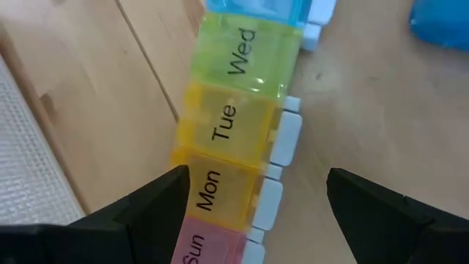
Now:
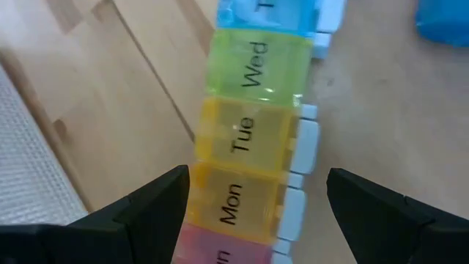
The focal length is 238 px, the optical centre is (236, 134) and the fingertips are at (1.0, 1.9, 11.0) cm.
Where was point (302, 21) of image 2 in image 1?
[293, 10]
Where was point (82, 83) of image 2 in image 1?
[71, 60]
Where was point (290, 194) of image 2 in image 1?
[267, 185]
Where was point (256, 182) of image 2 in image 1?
[234, 170]
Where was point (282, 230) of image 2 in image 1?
[257, 219]
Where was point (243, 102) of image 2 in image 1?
[227, 89]
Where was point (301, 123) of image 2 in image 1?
[284, 115]
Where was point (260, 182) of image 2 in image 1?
[238, 171]
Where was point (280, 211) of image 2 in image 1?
[256, 201]
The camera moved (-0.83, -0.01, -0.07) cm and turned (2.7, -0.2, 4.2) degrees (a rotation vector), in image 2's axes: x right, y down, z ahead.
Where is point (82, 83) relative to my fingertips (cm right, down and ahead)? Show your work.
Same point in image 1: (71, 60)
Lens distortion: small, but the point shifts too little to triangulate reliably
Depth by eye ≈ 16.0 cm
Right of the camera = (x - centre x) · depth / focal length = (82 - 236) · 16.0 / 238 = -10.4 cm
Down from the camera = (y - centre y) · depth / focal length = (83 - 134) · 16.0 / 238 = -3.4 cm
Offset = (right, down, depth) - fingertips = (-10.4, -3.4, 16.0) - (1.0, 1.9, 11.0) = (-11.4, -5.3, 5.0) cm
Would closing now pinch that exact spot? no
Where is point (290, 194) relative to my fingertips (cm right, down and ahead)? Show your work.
Same point in image 1: (267, 185)
Lens distortion: small
Without the rotation = (267, 185) rotated by (-2.7, 0.2, -4.2) degrees = (272, 194)
Disparity in x = 272 - 290 = -18 px
Pixels from centre = 272 - 236 = 36 px
Depth = (focal length · move right - pixels from centre · move ahead) / disparity = (238 · (-0.83) - 36 · (-0.07)) / (-18) = (-197.54 - (-2.52)) / (-18) = -195.02 / (-18) = 10.8 cm
Right of the camera = (x - centre x) · depth / focal length = (290 - 236) · 10.8 / 238 = 2.5 cm
Down from the camera = (y - centre y) · depth / focal length = (194 - 134) · 10.8 / 238 = 2.7 cm
Offset = (right, down, depth) - fingertips = (2.5, 2.7, 10.8) - (1.0, 1.9, 11.0) = (1.5, 0.8, -0.2) cm
Would closing now pinch that exact spot? yes
